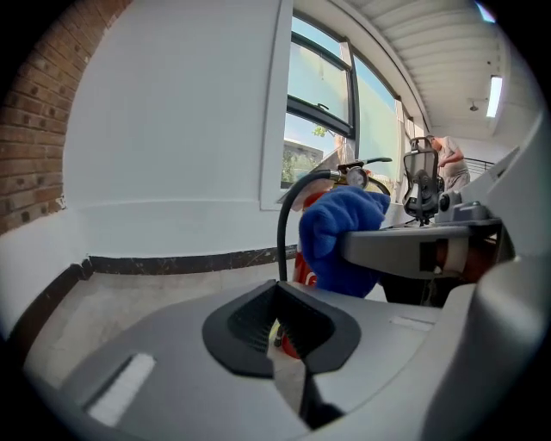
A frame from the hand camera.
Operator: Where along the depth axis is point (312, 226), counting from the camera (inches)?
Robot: Roughly 4.1 inches.
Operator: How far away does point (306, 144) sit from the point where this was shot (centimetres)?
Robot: Roughly 99.5 centimetres.
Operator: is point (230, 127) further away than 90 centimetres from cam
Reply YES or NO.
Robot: NO.
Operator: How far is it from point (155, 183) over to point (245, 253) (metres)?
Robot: Roughly 0.509 metres.
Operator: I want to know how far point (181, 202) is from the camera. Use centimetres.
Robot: Roughly 45.8 centimetres.
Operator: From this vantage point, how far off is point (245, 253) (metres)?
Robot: Roughly 0.620 metres.
